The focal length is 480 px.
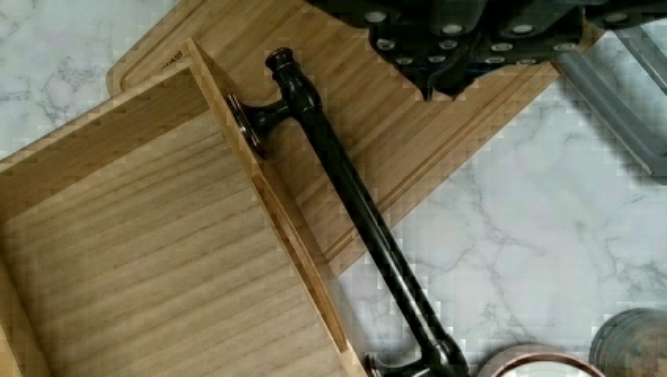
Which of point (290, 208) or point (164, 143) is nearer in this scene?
point (290, 208)

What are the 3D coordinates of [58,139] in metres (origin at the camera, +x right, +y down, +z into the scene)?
(-0.213, -0.034, 0.368)

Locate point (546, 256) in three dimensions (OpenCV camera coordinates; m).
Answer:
(0.182, 0.065, 0.430)

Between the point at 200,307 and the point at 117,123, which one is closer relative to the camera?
the point at 117,123

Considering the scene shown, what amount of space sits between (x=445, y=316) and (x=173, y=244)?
25.2cm

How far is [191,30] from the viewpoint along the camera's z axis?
46.3cm

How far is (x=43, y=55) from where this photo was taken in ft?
1.582

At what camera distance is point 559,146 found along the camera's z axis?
438 millimetres

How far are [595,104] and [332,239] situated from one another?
255 mm

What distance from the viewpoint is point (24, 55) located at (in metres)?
0.484

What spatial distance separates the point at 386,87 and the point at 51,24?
34.1cm

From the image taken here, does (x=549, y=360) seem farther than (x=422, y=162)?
No

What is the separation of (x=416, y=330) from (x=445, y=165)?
0.154m

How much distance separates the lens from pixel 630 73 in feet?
1.352

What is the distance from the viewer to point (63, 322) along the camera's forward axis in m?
0.440

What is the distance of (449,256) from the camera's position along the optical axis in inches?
17.23

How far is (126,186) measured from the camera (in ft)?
1.461

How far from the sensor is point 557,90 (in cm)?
44.1

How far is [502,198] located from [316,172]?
169mm

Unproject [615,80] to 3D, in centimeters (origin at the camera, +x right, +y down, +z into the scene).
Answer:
(23.3, -8.7, 41.2)

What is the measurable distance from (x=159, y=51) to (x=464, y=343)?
390 mm
